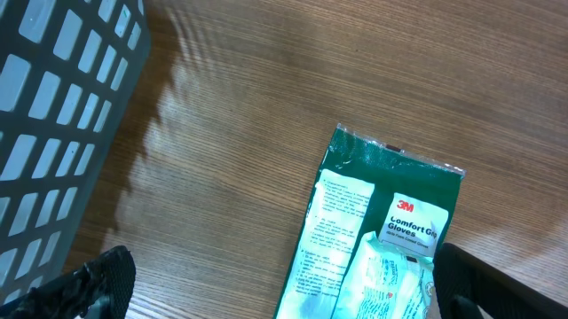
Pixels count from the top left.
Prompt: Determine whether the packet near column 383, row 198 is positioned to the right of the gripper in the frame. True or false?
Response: true

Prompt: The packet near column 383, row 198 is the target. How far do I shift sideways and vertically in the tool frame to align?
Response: 94 mm right and 81 mm down.

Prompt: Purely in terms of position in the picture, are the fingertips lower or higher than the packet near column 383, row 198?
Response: Lower.

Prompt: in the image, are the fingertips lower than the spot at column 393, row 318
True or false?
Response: False.

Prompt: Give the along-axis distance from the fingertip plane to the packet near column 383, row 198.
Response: 158 mm forward.

